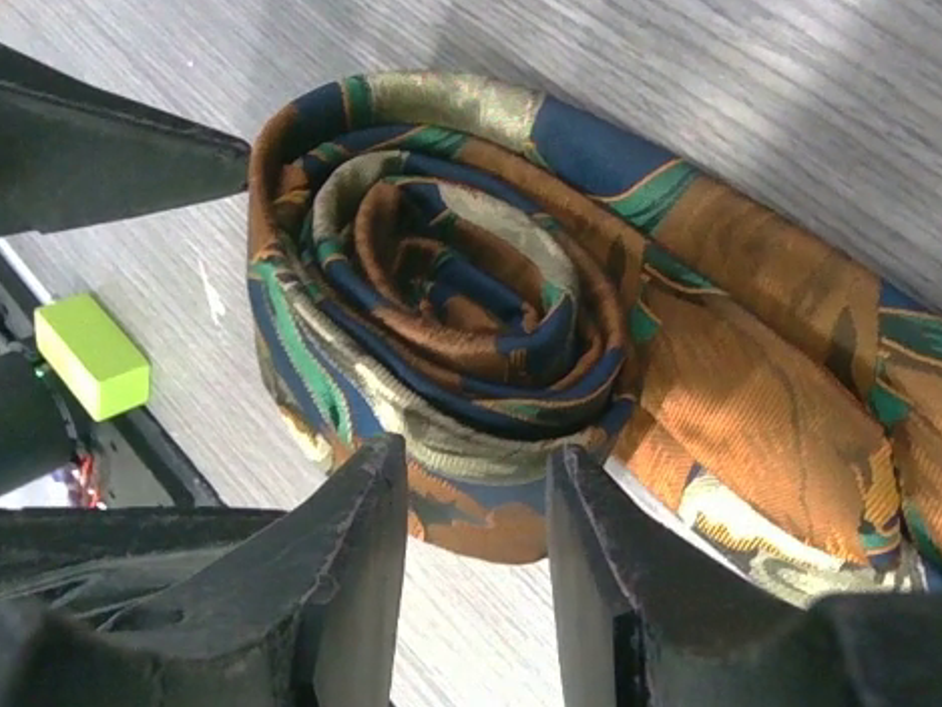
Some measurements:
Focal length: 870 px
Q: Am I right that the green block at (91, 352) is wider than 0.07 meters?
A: no
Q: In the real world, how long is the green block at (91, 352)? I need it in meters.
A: 0.056 meters
